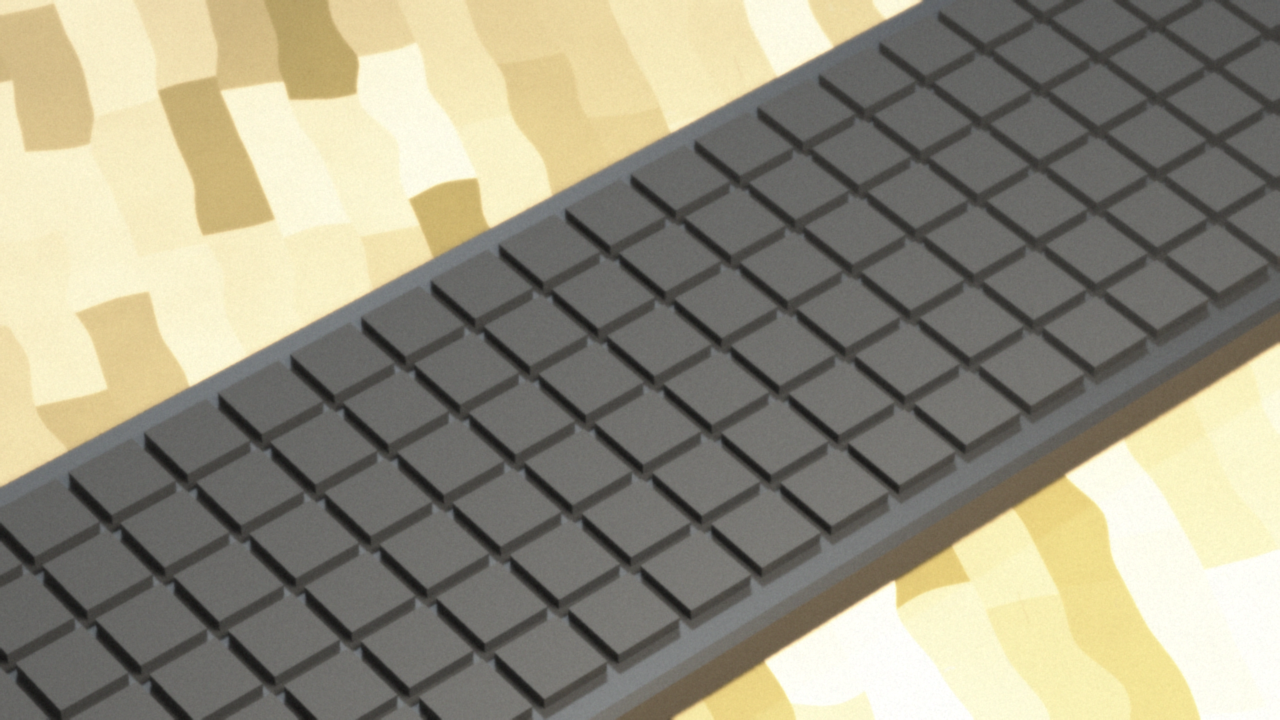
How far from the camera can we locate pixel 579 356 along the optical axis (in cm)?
86.4

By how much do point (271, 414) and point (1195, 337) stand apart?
202mm

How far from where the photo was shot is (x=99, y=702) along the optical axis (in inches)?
31.25

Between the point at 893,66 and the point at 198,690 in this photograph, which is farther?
the point at 893,66

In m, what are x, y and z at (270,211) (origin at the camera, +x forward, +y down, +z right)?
(0.921, -0.034, -0.085)

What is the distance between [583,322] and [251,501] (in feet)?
0.293

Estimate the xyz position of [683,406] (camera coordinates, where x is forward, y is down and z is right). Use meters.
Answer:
(0.856, 0.010, 0.009)

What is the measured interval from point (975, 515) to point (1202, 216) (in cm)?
10.1

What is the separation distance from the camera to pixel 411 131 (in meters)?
0.943

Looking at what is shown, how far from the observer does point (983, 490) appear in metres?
0.844

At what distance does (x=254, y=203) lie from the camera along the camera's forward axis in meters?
0.923

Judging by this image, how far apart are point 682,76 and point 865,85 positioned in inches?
1.99

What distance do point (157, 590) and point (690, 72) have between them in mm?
218

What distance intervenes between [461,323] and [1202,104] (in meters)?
0.186

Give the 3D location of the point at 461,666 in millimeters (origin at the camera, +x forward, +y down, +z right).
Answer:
(802, 61, -36)

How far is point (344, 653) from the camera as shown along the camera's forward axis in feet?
2.627

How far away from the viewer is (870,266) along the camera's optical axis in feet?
2.924

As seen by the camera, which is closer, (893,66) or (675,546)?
(675,546)

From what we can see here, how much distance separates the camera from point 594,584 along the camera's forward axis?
0.818 meters

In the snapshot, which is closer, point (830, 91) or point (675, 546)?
point (675, 546)

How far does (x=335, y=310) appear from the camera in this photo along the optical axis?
87.8cm
